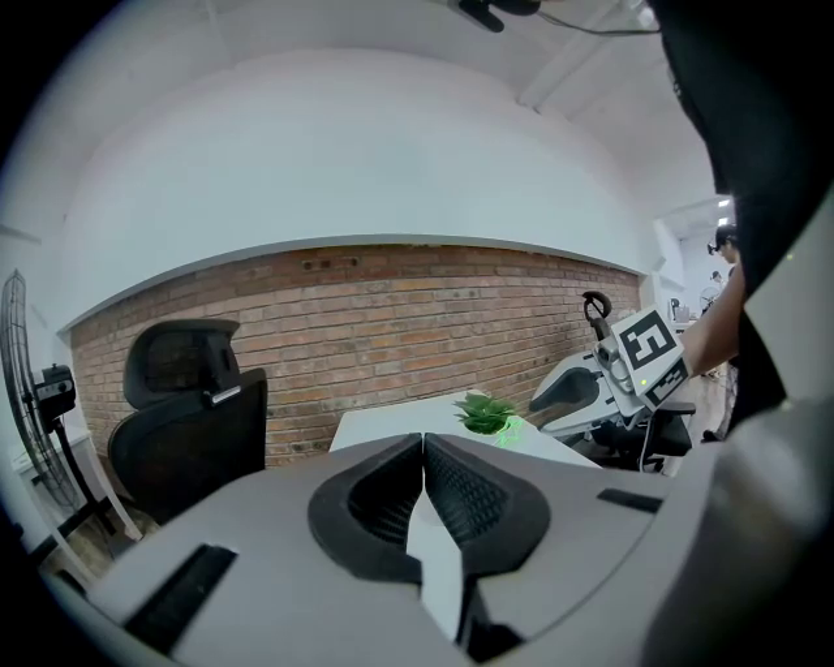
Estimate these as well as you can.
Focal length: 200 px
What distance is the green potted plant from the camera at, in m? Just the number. 0.411
